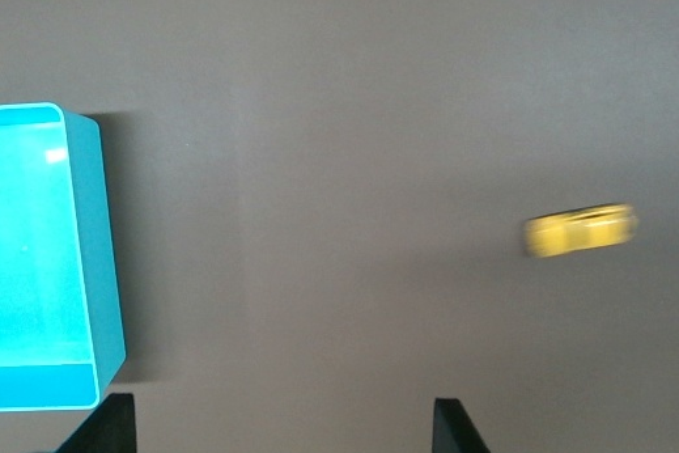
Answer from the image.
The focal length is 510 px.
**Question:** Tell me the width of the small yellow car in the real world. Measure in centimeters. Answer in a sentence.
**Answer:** That'd be about 4.7 centimetres.

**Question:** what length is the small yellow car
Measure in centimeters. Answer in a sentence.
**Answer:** It comes to about 13.3 centimetres.

